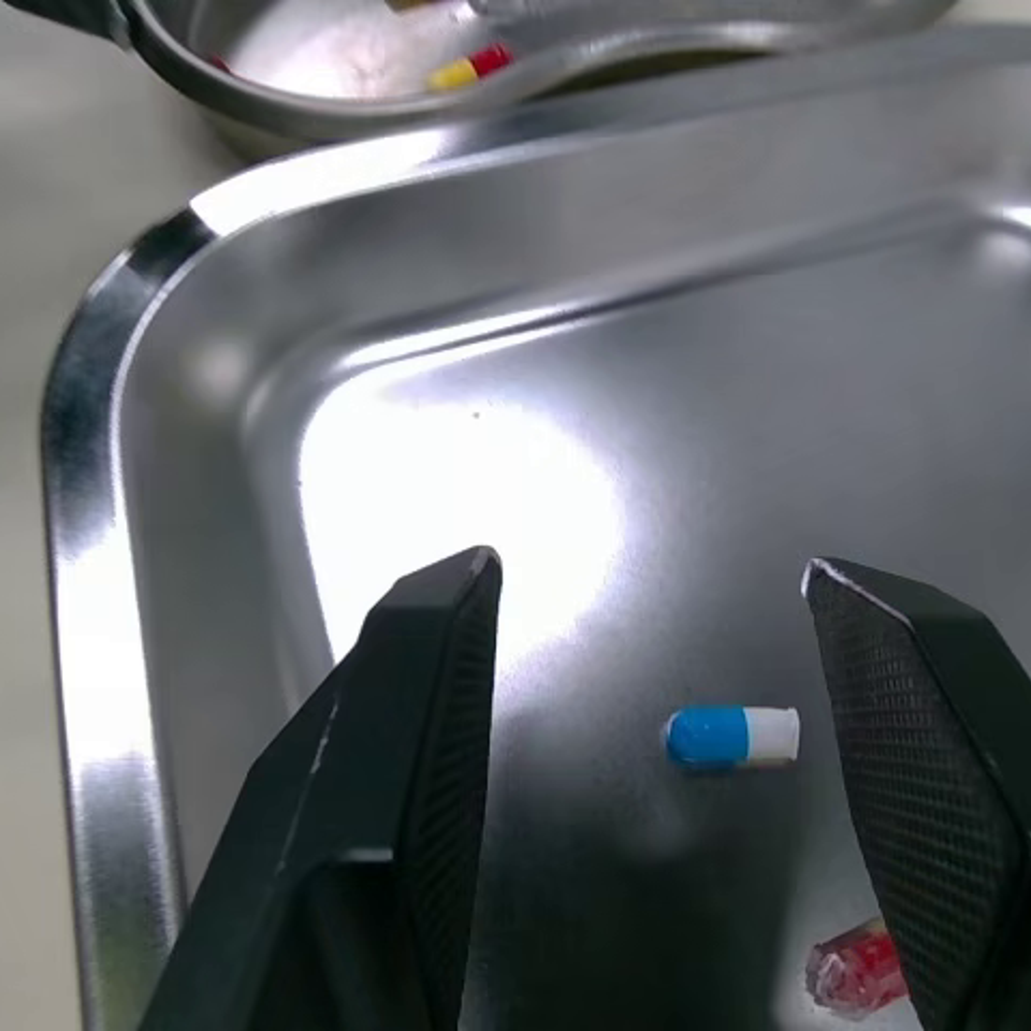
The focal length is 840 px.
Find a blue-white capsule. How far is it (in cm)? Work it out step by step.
Location: (733, 735)
Edge pixels: (662, 737), (797, 737)
Apparent size = 797 - 662 = 135 px
Actual size ≈ 2.0 cm
Depth = focal length * actual size / apparent size = 840 * 2.0 / 135 = 12.4 cm
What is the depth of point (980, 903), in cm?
6.1
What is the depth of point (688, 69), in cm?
15.5
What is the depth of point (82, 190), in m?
0.163
